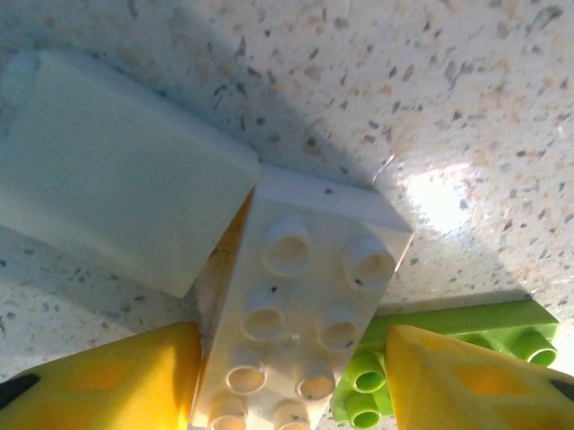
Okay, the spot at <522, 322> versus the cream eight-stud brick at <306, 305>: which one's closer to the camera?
the cream eight-stud brick at <306, 305>
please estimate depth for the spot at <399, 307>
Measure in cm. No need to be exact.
roughly 10 cm
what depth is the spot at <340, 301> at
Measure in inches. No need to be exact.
roughly 3 in
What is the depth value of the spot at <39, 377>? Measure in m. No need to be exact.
roughly 0.06 m
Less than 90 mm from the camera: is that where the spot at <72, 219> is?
yes
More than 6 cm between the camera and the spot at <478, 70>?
yes
